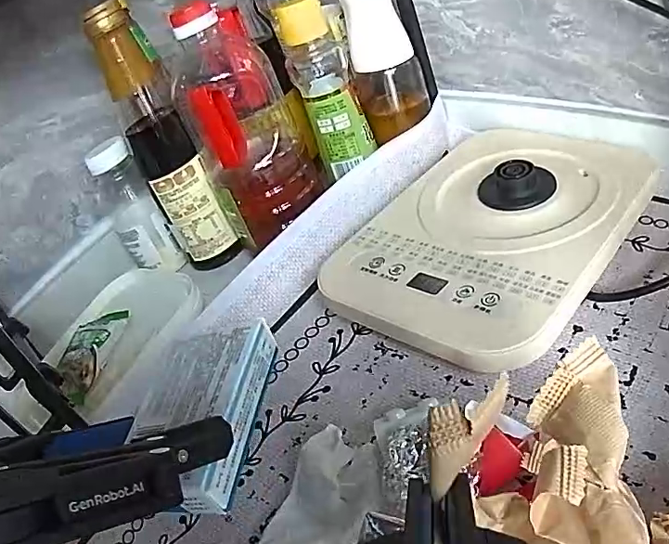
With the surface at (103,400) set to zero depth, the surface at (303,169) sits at 6 centimeters.
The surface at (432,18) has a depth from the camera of 46 centimeters.
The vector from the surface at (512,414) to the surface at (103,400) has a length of 28 centimeters.
